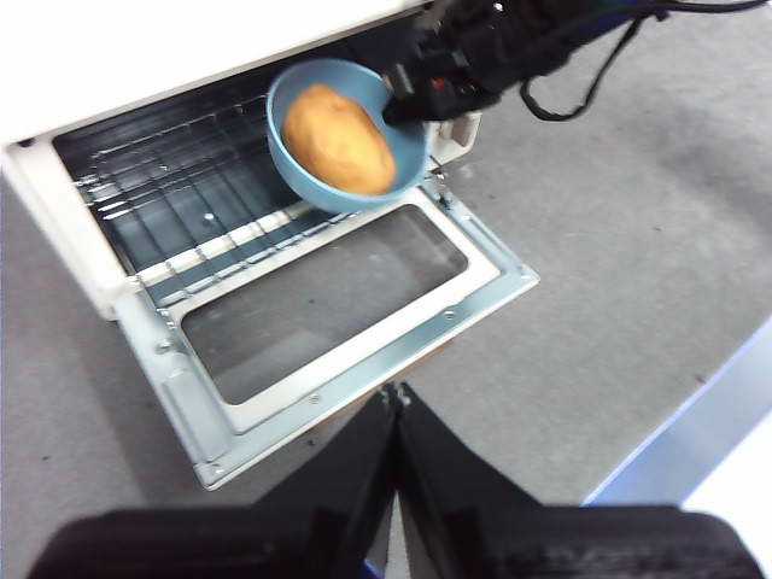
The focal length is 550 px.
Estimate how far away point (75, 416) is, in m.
0.400
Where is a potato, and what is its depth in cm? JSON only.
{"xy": [337, 139], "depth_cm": 39.8}
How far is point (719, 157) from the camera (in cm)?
60.3
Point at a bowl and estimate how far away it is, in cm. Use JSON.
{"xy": [282, 134], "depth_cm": 41.2}
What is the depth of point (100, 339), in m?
0.434
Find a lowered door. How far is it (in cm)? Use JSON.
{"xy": [327, 300], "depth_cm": 46.9}
